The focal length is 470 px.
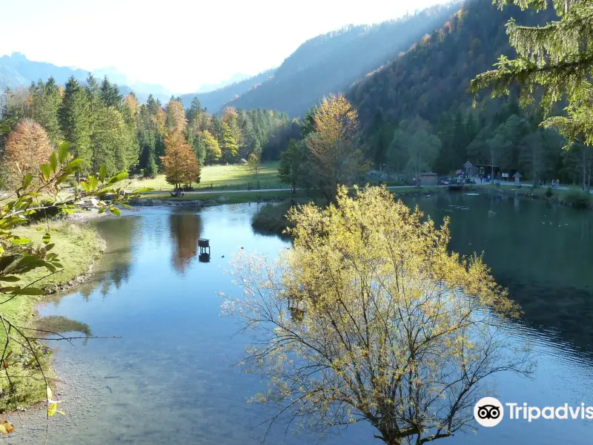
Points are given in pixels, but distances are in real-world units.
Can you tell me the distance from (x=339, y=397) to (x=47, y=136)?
6279cm

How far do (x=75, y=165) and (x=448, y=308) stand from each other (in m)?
13.7

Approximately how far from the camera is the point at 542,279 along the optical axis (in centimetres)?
2795

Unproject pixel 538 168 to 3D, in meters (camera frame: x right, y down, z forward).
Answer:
(37.25, -8.27, 71.24)

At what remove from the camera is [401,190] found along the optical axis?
74.6m

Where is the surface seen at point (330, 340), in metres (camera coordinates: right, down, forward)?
(0.99, 3.36, 13.36)

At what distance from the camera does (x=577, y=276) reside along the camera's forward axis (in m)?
28.6

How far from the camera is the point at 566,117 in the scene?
9.02 meters

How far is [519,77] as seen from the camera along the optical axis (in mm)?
8063

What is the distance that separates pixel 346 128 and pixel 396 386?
38222 millimetres

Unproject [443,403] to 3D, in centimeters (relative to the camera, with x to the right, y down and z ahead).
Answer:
(467, 573, 1477)

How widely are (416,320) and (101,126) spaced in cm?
6794

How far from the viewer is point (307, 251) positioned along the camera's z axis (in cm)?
1495

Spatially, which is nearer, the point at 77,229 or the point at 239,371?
the point at 239,371

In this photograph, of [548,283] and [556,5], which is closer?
[556,5]

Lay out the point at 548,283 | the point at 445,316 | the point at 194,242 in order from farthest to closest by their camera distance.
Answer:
the point at 194,242 > the point at 548,283 > the point at 445,316

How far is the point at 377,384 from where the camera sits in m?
11.9

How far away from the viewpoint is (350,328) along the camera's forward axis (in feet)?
43.5

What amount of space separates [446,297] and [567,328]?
31.9 ft

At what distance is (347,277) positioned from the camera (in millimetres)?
13478

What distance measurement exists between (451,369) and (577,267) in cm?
1976

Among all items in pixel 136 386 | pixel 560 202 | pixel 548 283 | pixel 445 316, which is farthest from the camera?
pixel 560 202
